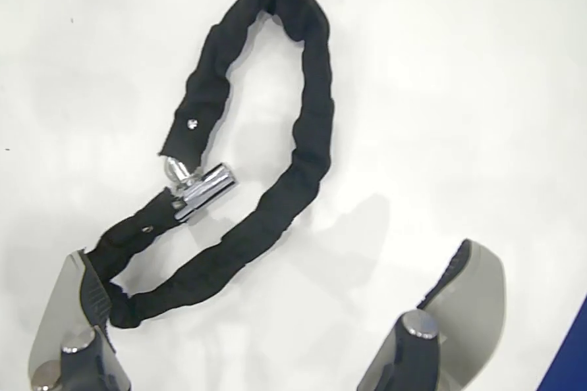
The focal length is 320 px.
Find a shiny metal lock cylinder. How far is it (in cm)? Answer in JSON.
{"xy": [202, 192], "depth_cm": 21.6}
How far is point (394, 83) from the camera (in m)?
0.21
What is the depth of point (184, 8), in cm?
21.4
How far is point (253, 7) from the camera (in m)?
0.19
